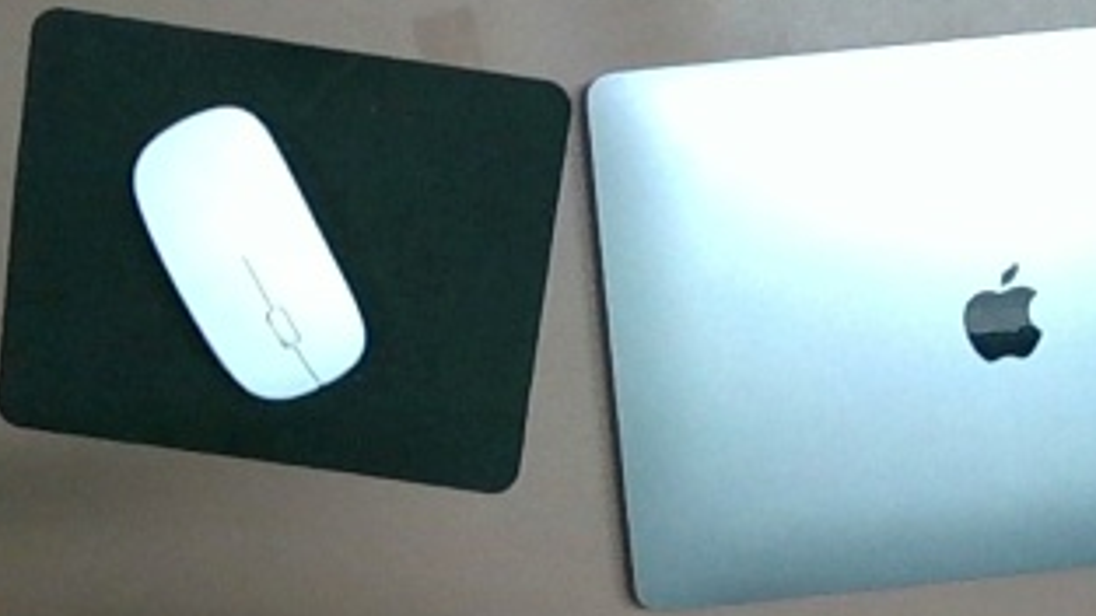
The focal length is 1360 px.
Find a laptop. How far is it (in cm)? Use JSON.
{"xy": [999, 306], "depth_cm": 52.9}
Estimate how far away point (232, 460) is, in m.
0.535
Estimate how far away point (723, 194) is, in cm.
52.1
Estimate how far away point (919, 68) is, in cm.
51.7
